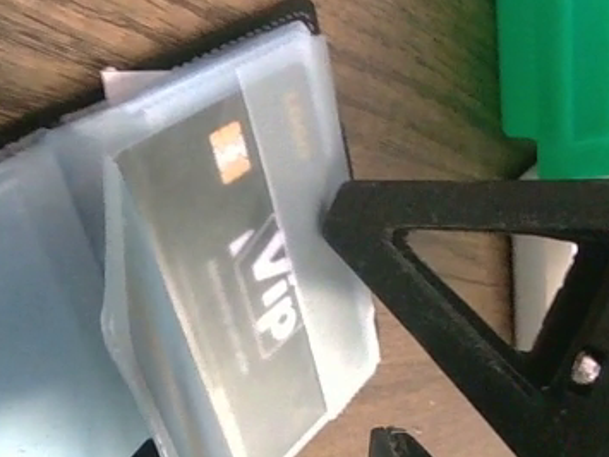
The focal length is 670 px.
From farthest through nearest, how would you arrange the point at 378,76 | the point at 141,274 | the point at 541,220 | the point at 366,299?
the point at 378,76 > the point at 366,299 > the point at 541,220 > the point at 141,274

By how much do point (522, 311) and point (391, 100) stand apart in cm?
14.1

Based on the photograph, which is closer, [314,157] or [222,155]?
[222,155]

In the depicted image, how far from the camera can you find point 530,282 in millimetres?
288

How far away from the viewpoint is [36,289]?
0.109 metres

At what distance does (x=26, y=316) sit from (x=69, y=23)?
5.2 cm

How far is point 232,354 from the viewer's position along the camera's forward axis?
14.2 cm

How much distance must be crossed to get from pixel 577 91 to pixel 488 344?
128 millimetres

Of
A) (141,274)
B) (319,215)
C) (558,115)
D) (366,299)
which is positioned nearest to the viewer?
(141,274)

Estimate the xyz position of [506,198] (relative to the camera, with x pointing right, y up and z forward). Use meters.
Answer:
(0.042, 0.006, 0.142)

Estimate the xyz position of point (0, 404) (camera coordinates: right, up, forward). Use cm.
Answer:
(-4.9, -2.9, 10.7)

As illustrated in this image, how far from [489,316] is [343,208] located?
154 millimetres

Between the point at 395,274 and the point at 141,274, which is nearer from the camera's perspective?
the point at 141,274

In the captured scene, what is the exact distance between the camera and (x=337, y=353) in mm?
172

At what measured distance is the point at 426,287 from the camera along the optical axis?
0.488 ft

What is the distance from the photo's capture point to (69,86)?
0.119 m

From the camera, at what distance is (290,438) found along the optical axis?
16.2cm

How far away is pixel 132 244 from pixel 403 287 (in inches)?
2.47

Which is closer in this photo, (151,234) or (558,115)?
(151,234)

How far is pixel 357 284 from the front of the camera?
6.90 inches

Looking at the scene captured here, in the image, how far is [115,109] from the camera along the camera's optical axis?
0.116 metres

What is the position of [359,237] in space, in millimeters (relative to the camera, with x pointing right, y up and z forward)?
(13, -2, 156)

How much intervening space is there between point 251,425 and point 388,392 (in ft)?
0.283
